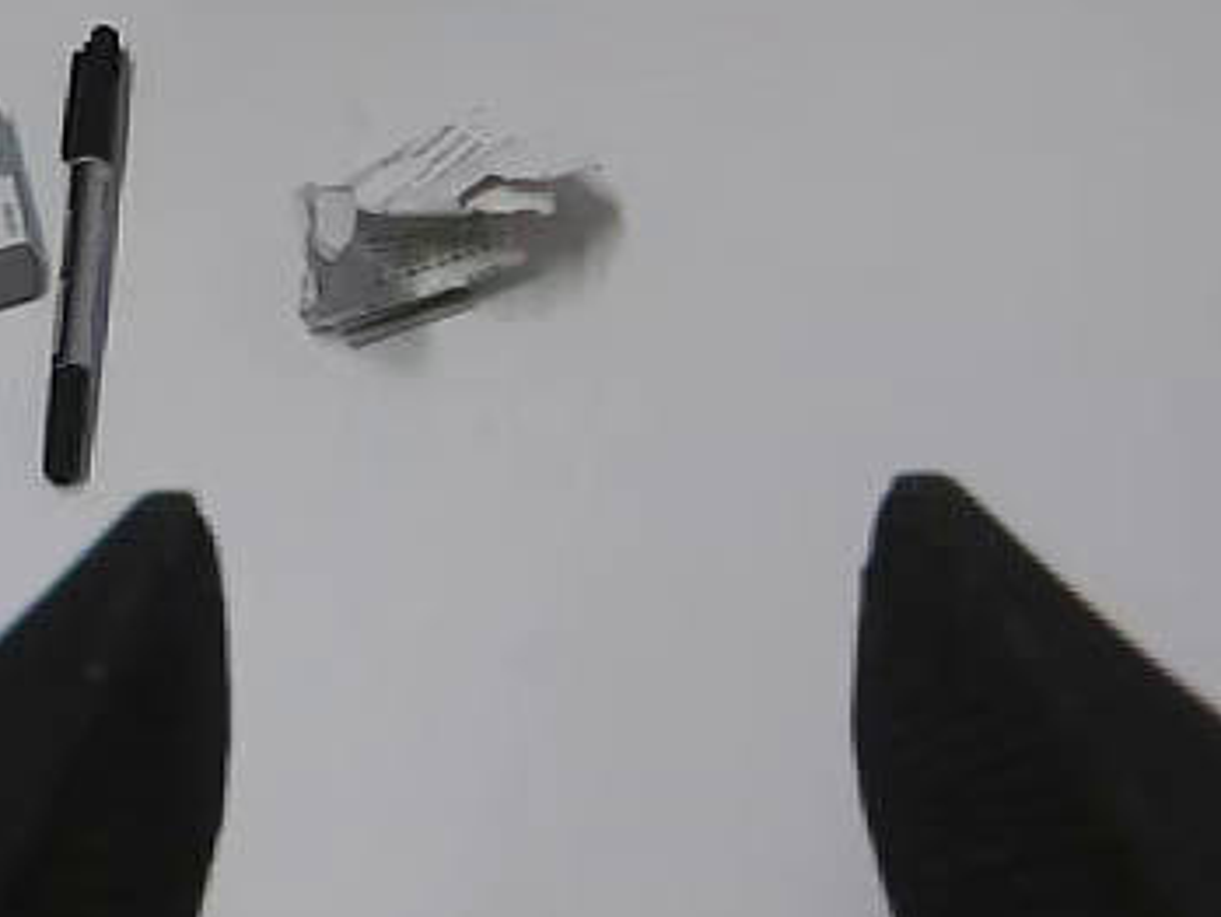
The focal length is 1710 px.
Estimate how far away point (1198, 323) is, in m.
0.396
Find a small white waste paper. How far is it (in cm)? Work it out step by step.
Position in the image: (421, 232)
Endpoints: (306, 283), (578, 161)
Apparent size = √((578 - 306)² + (283 - 161)²) = 298 px
Physical size ≈ 7.3 cm
Depth = focal length × physical size / apparent size = 1710 × 7.3 / 298 = 41.9 cm
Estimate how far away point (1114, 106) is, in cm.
43.7
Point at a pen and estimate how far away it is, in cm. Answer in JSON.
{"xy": [92, 138], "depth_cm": 44.0}
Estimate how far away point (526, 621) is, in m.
0.360
